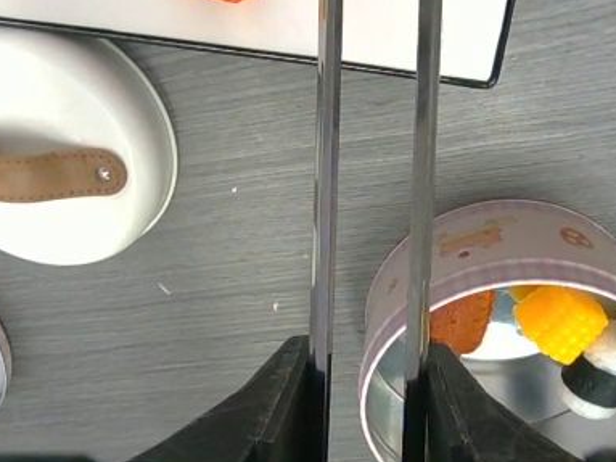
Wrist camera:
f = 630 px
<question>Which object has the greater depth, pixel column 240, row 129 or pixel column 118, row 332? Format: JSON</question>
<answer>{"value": "pixel column 118, row 332"}</answer>
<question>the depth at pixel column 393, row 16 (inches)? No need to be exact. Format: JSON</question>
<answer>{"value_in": 9}</answer>
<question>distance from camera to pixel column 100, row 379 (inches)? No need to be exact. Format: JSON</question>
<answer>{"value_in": 14}</answer>
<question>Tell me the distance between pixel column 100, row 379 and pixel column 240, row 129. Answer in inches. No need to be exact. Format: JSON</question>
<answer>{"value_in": 7}</answer>
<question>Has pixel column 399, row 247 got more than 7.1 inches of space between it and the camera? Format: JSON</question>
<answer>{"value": true}</answer>
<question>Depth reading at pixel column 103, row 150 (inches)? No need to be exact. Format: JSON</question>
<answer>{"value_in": 10}</answer>
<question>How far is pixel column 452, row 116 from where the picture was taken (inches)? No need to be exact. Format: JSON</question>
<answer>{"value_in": 10}</answer>
